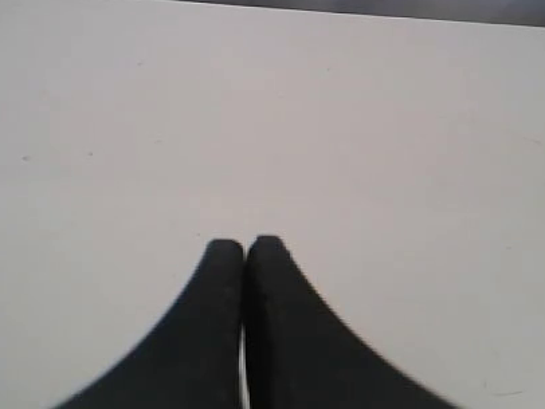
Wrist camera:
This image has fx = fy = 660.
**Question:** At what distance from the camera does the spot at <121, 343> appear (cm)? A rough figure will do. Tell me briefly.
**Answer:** The range from the camera to the spot at <121, 343> is 33 cm.

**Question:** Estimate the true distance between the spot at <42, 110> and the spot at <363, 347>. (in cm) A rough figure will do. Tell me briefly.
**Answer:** Measured in 3D, the distance from the spot at <42, 110> to the spot at <363, 347> is 45 cm.

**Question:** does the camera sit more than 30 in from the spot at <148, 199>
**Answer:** Nope

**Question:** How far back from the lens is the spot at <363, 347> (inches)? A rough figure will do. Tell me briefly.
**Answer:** Seen from the camera, the spot at <363, 347> lies at a depth of 3 in.

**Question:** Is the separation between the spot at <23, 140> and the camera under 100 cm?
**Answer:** Yep

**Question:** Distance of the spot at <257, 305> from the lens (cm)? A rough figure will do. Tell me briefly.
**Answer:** The z-distance from the camera to the spot at <257, 305> is 10 cm.

